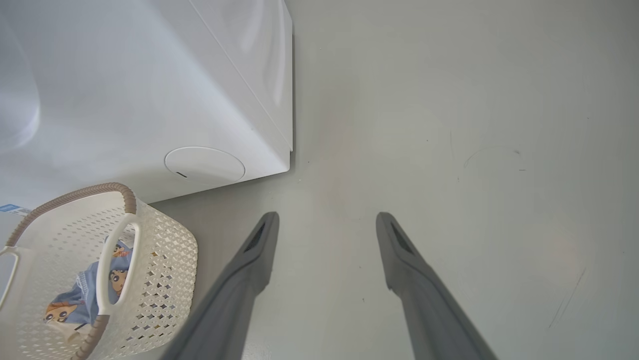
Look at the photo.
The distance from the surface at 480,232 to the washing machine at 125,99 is 39.8 cm.
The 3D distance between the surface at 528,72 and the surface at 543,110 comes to 6.7 cm.
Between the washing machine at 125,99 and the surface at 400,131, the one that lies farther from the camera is the surface at 400,131.
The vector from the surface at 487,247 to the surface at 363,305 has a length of 15.4 cm.
